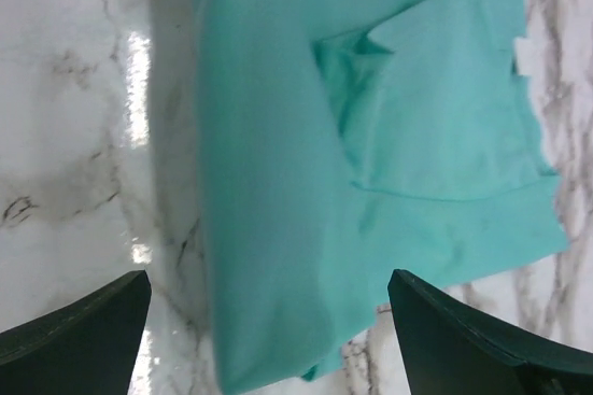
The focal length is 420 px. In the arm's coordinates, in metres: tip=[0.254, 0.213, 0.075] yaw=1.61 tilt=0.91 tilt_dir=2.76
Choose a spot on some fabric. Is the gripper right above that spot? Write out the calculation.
Fabric: at (371, 131)
Where the gripper would land: (247, 272)
Gap right in the image ≈ 0.089 m
Gap up in the image ≈ 0.065 m
Image right, in the arm's axes = (cos(yaw), sin(yaw)) = (cos(1.61), sin(1.61)) = (-0.039, 0.999)
Image up, in the arm's axes = (-sin(yaw), cos(yaw)) = (-0.999, -0.039)
Move = gap right × image right + gap up × image up = 0.089 × (-0.039, 0.999) + 0.065 × (-0.999, -0.039) = (-0.068, 0.086) m
Target = tip + move = (0.254, 0.213) + (-0.068, 0.086) = (0.186, 0.299) m
Distance to move = √((-0.068)² + 0.086²) = 0.110 m
Lined up (within 0.02 m)? 0.110 ≥ 0.02, so no
